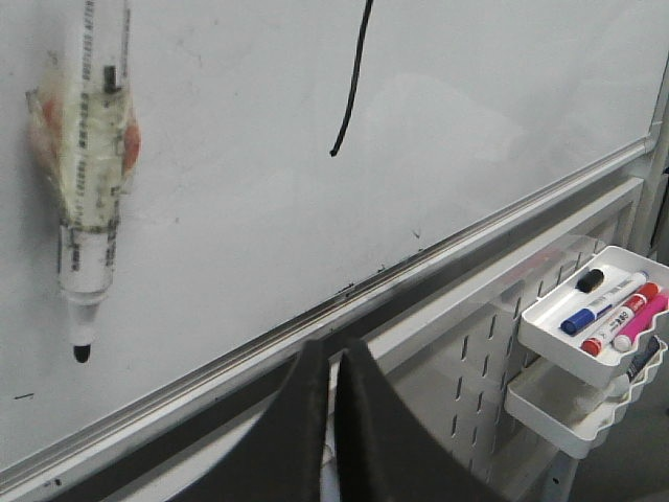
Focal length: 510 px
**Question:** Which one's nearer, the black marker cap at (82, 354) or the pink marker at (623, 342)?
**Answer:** the black marker cap

